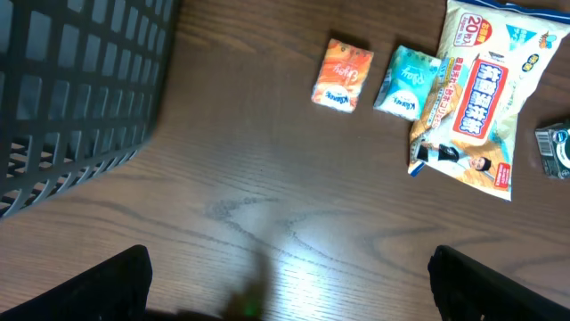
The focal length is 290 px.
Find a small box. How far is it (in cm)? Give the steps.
Pixel: (553, 135)
Edge pixels: (552, 125), (552, 177)
Apparent size = 177 - 125 = 52 px
Physical size ~ 6.6 cm
Distance = focal length * physical size / apparent size = 290 * 6.6 / 52 = 36.8 cm
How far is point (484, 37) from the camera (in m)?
0.312
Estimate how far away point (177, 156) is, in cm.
38.7
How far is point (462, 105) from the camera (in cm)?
32.1
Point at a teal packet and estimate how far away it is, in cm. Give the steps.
Pixel: (414, 67)
Edge pixels: (395, 114), (419, 52)
Apparent size = sqrt((419 - 395)**2 + (114 - 52)**2) = 66 px
Physical size ~ 7.4 cm
Distance = focal length * physical size / apparent size = 290 * 7.4 / 66 = 32.5 cm
